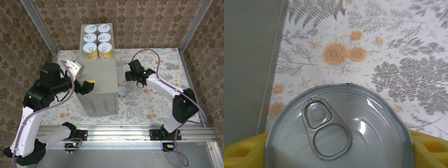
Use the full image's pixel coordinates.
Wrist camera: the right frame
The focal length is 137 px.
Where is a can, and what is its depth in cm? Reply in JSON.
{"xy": [337, 127], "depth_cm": 7.0}
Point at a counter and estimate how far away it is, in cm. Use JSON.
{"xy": [248, 63], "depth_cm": 17.5}
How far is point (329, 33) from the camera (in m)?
0.264
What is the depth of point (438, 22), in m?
0.267
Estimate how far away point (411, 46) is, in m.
0.256
